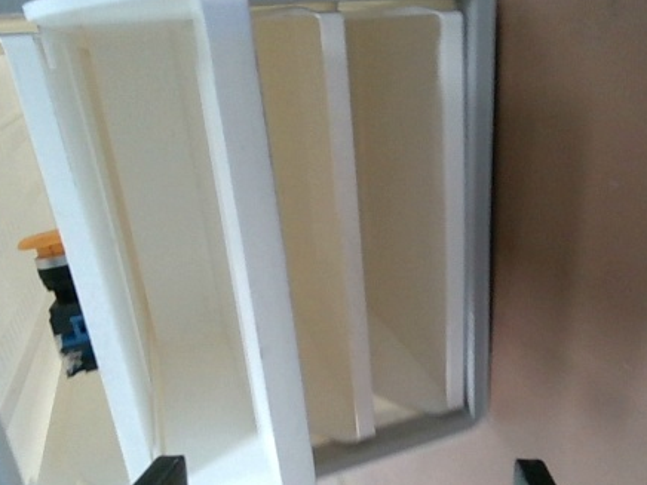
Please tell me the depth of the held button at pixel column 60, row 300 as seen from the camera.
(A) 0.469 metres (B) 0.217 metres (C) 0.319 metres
(C) 0.319 metres

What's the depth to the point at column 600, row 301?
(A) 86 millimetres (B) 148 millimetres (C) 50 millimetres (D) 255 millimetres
(D) 255 millimetres

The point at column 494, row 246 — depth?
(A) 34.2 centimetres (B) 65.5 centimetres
(A) 34.2 centimetres

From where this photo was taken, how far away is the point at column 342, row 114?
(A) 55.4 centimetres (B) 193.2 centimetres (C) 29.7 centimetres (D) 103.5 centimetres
(C) 29.7 centimetres

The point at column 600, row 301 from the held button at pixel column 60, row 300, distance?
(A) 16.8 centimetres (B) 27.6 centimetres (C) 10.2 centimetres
(B) 27.6 centimetres

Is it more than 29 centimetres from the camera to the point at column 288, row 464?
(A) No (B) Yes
(A) No

